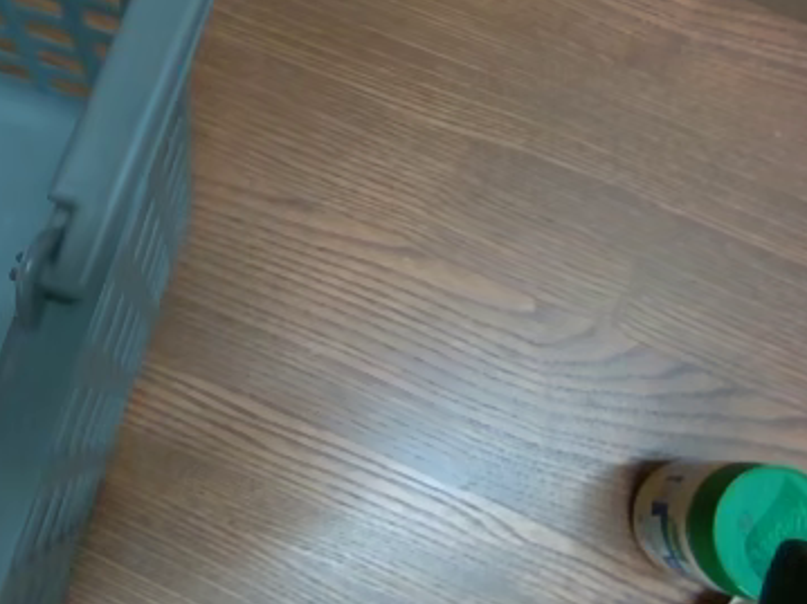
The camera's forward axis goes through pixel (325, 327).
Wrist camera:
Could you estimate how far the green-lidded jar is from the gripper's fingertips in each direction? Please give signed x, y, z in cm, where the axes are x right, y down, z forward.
(18.7, 5.4, 24.7)
